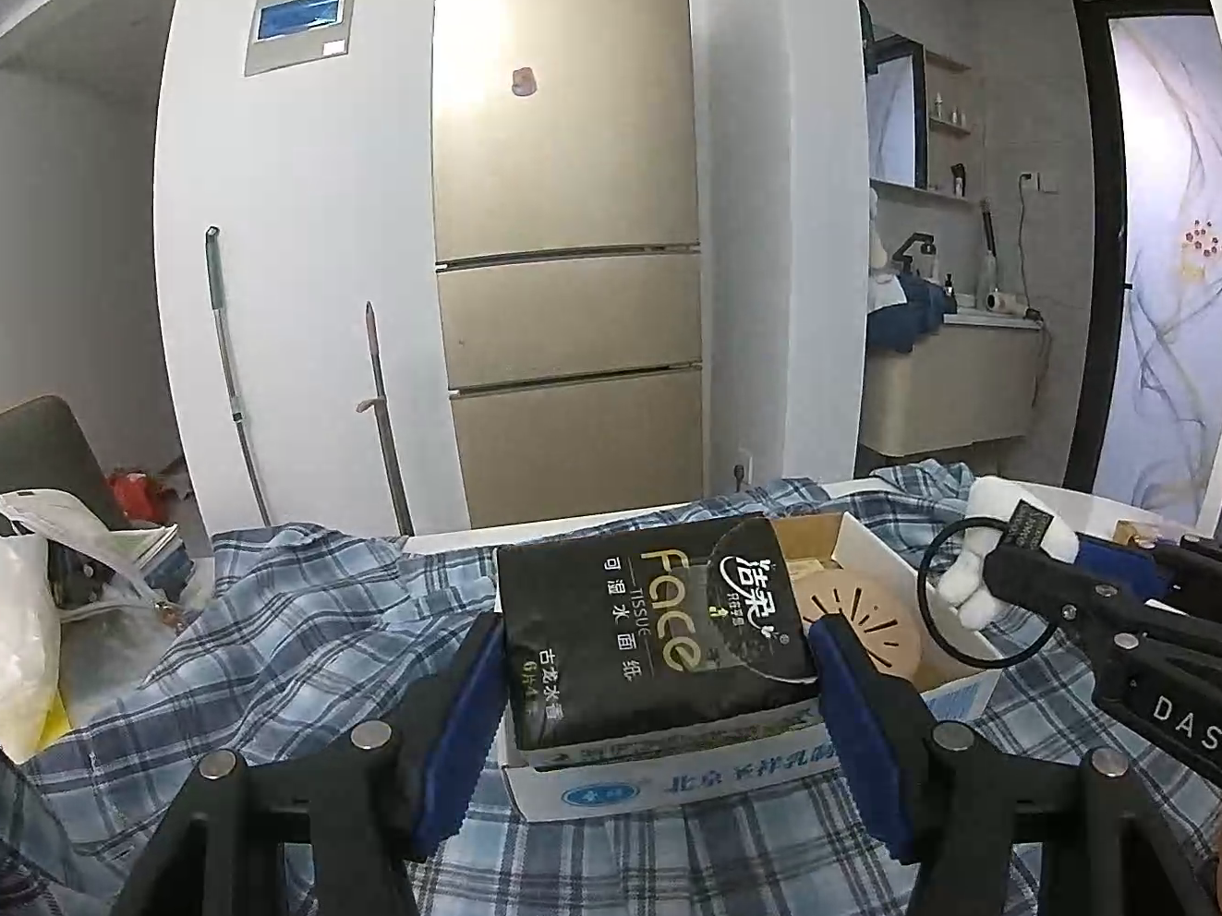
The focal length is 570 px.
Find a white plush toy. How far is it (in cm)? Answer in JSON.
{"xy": [973, 581], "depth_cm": 17.1}
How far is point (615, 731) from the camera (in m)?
0.102
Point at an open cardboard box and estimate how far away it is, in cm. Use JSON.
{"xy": [959, 688], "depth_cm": 23.1}
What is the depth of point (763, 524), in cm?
13.2
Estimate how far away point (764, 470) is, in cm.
155.5
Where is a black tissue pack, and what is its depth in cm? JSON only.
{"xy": [654, 632], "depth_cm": 11.3}
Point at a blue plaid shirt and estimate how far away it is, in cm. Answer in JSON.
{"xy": [663, 914], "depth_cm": 16.6}
